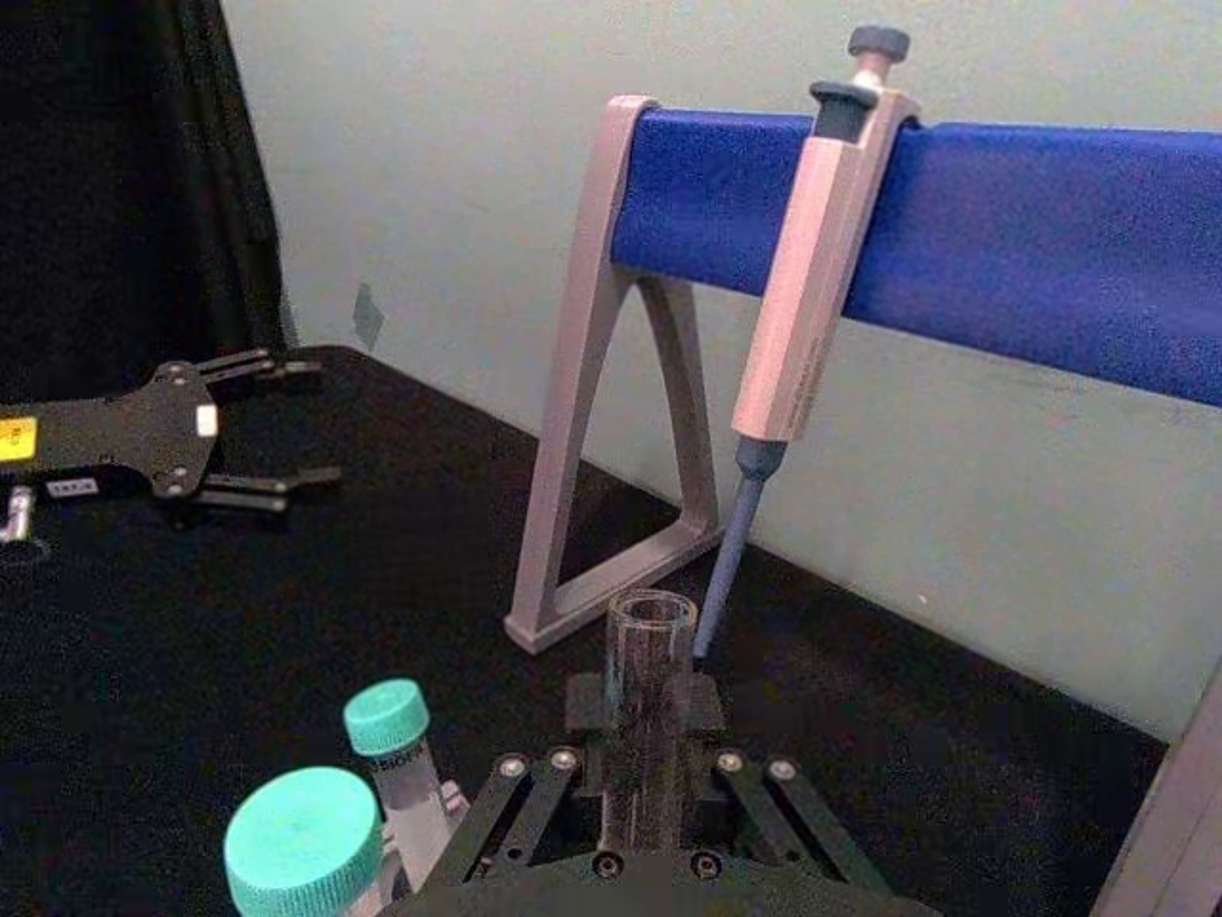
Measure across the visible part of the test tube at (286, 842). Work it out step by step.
Actual size ≈ 3.4 cm
Edges: (224, 842), (380, 842)
Apparent size = 380 - 224 = 156 px
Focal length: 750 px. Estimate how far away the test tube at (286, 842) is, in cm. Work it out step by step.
Depth = focal length * actual size / apparent size = 750 * 3.4 / 156 = 16.3 cm
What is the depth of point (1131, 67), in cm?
28.6
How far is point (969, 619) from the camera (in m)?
0.41
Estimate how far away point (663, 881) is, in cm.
9.8
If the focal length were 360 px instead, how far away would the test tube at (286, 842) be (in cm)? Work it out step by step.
Depth = focal length * actual size / apparent size = 360 * 3.4 / 156 = 7.8 cm
